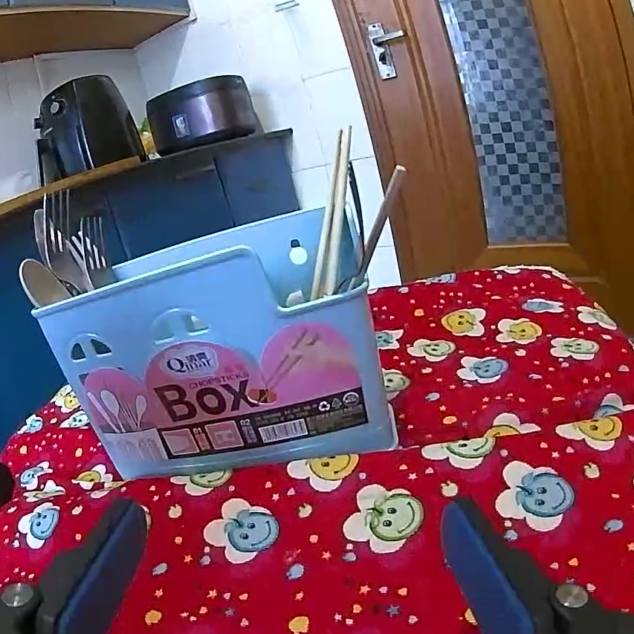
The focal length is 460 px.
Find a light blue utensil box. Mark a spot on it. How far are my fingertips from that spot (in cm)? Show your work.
Where the fingertips would meet: pixel (295, 508), depth ~ 12.9 cm
Light blue utensil box: pixel (193, 367), depth ~ 23.5 cm
Ahead = object depth - fingertip depth = 23.5 - 12.9 = 10.6 cm
Right of the fingertips ~ -5.3 cm
Down from the fingertips ~ -4.4 cm
Distance = sqrt(ahead**2 + right**2 + down**2) = sqrt(10.6**2 + (-5.3)**2 + (-4.4)**2) = 12.6 cm
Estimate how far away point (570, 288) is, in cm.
36.0
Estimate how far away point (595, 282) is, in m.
1.141
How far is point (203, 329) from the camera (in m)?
0.226
